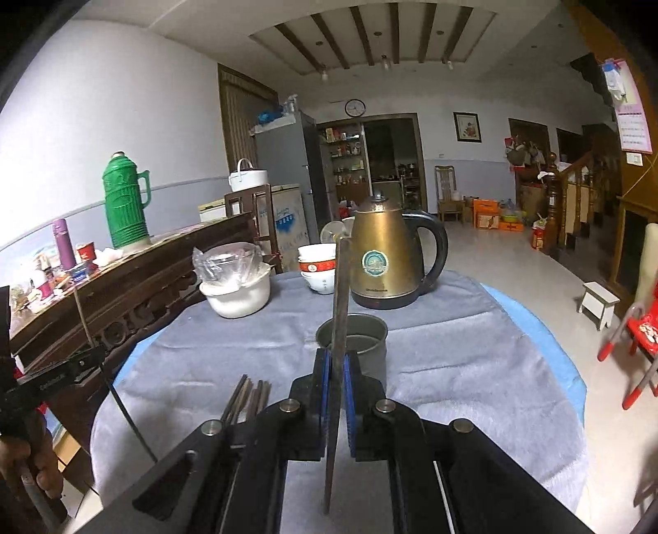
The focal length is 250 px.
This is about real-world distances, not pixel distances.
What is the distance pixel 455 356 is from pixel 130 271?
701mm

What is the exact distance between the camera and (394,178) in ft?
14.418

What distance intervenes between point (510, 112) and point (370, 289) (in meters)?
5.034

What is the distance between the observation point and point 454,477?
51 millimetres

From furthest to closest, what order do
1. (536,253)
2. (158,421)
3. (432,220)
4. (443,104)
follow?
(443,104) > (536,253) > (432,220) > (158,421)

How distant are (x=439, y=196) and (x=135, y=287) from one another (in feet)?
14.689

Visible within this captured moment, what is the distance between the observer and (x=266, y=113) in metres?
2.355

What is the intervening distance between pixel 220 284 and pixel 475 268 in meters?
2.248

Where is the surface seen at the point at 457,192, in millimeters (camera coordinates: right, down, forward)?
(2171, -1696, 3781)

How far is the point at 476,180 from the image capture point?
11.860 ft

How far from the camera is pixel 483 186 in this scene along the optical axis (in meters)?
3.625

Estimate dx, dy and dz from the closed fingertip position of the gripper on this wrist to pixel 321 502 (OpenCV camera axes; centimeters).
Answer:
(-1.2, 17.0, 5.3)

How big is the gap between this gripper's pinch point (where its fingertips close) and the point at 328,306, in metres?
0.421

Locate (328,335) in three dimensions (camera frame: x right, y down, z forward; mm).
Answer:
(-4, 53, 295)

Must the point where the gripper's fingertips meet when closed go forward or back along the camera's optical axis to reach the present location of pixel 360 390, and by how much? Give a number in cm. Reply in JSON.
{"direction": "back", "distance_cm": 3.9}

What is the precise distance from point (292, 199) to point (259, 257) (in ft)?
6.385

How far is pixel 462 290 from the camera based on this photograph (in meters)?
0.524

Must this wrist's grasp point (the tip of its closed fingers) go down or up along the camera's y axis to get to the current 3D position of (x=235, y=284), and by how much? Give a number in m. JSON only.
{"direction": "up", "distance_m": 0.049}

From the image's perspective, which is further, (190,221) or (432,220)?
(190,221)

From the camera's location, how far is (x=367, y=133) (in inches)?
158.11

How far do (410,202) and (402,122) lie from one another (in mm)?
1565

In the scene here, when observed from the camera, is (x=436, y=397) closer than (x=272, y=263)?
Yes

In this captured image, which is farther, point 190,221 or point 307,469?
point 190,221

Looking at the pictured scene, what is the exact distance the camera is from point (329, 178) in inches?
142.79

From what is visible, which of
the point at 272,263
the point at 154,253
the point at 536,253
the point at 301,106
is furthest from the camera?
the point at 301,106

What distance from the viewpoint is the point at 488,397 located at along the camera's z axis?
10.23 inches

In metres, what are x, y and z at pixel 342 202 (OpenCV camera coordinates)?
(0.177, -1.496, 4.160)
